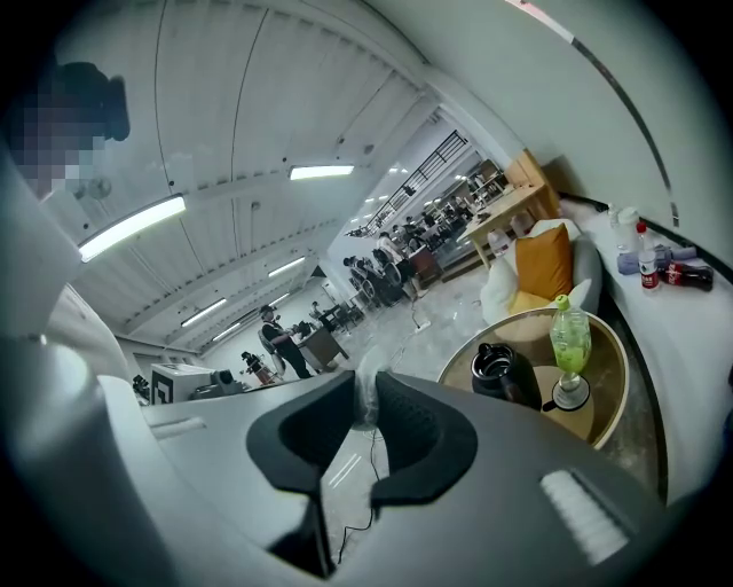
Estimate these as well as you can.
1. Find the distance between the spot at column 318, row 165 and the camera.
2.03m
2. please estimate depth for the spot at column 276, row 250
3.67m
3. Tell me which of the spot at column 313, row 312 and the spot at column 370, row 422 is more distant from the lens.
the spot at column 313, row 312
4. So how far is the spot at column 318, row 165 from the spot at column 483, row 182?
2.75m
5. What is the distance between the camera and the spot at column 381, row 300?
4.27m
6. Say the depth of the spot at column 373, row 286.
4.21m
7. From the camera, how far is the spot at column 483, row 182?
2.44m
